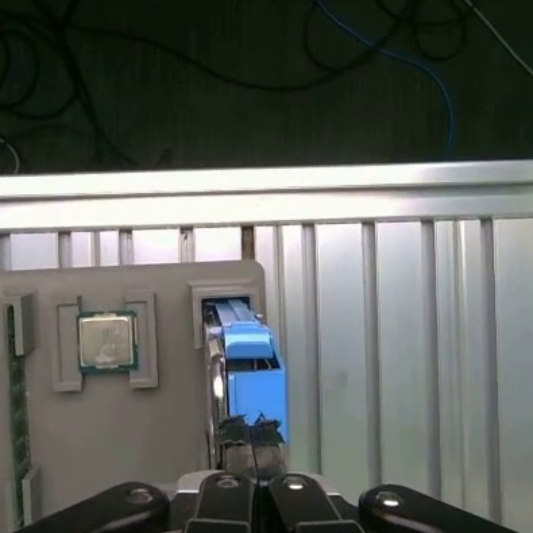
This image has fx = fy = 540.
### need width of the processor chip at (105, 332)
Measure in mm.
Roughly 34mm.

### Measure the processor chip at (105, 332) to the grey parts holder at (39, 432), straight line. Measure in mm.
Estimated: 79mm.

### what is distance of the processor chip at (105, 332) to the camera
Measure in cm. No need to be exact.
It's 32cm away.

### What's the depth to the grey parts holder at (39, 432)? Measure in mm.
334mm.

